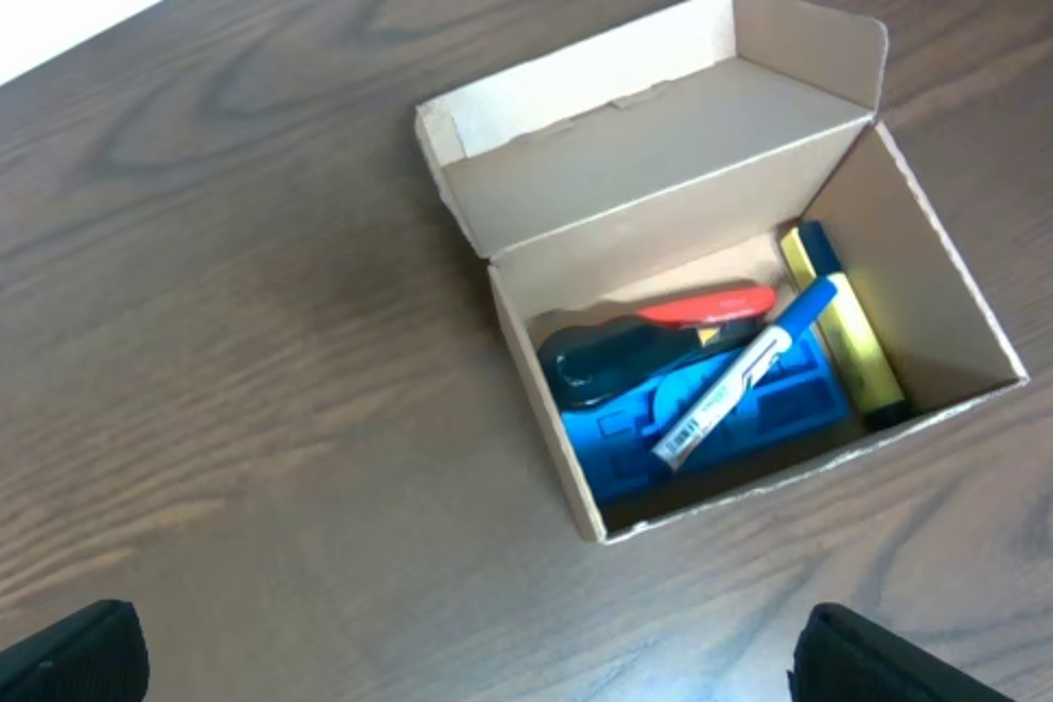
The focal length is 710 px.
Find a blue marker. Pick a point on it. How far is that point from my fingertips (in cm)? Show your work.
Where the fingertips would meet: at (455, 642), depth ~ 9.5 cm
Blue marker: at (777, 335), depth ~ 36.0 cm
Forward = object depth - fingertip depth = 36.0 - 9.5 = 26.5 cm
Right of the fingertips ~ 16.2 cm
Down from the fingertips ~ -6.3 cm
Distance = sqrt(forward**2 + right**2 + down**2) = sqrt(26.5**2 + 16.2**2 + (-6.3)**2) = 31.7 cm
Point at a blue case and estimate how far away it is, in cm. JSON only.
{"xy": [793, 403], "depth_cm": 37.1}
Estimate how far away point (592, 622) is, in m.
0.38
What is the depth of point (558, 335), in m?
0.38
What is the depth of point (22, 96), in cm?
49.4
